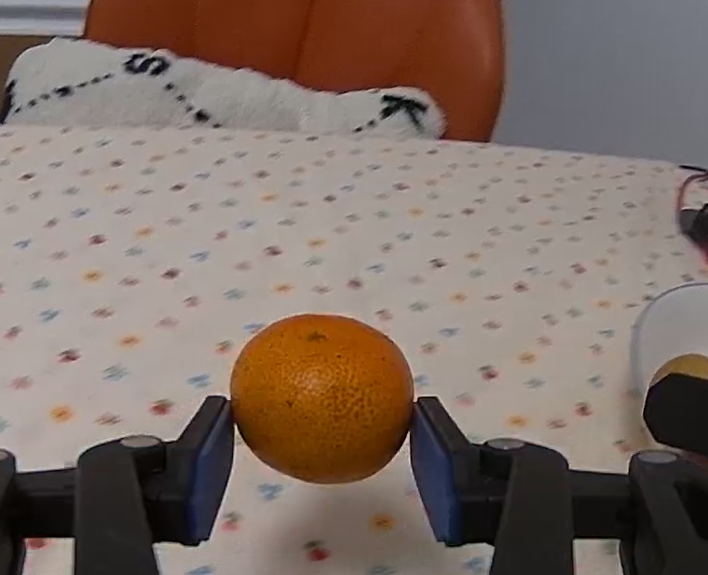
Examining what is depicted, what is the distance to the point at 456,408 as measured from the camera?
280 mm

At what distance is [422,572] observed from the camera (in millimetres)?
211

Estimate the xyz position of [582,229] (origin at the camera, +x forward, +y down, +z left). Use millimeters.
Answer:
(436, -37, -150)

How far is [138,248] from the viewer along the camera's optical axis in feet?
1.084

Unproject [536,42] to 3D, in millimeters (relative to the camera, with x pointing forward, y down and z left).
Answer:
(1606, -602, -456)

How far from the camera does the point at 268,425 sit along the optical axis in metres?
0.144

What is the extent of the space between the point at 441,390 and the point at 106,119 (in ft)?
1.683

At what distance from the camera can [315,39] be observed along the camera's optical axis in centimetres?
77.5

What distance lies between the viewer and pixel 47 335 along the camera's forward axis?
265 millimetres

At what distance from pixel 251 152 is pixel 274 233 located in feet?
0.327

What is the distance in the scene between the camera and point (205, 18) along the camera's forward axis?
2.471 ft

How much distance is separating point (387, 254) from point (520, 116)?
144.1 centimetres

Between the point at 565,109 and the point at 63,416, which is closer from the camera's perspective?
the point at 63,416

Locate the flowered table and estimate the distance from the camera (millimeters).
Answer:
(54,260), 306 millimeters

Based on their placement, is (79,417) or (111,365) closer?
(79,417)

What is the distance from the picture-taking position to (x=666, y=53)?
1.200 m

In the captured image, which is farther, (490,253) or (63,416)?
(490,253)

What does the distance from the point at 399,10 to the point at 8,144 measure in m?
0.481
